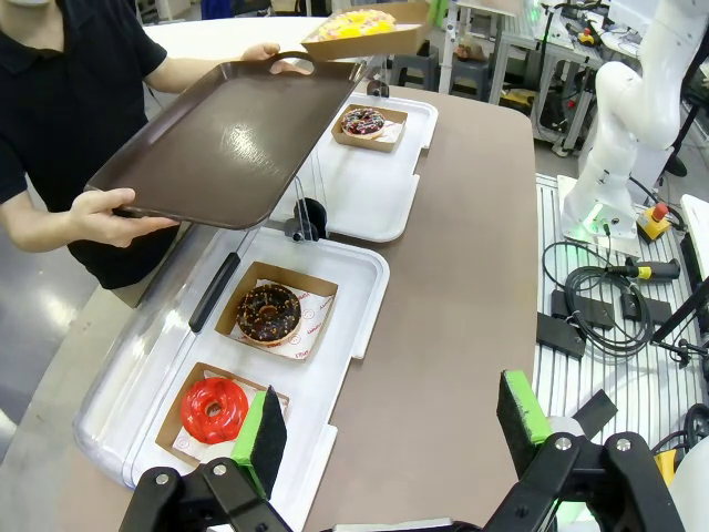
**Question:** Which is nearest the camera out of point (413, 451) and point (575, 310)?
(a) point (575, 310) (b) point (413, 451)
**Answer:** (b)

**Question:** Please compute the straight-line distance between point (318, 365) and point (129, 395).
(a) 13.0 centimeters (b) 27.9 centimeters (c) 19.1 centimeters
**Answer:** (b)

**Question:** How far is point (318, 365) from me, looking through this camera?
(a) 231.1 centimeters (b) 53.3 centimeters (c) 111.0 centimeters
**Answer:** (b)

**Question:** the depth at point (561, 374)?
(a) 38.9 centimeters (b) 67.2 centimeters
**Answer:** (b)

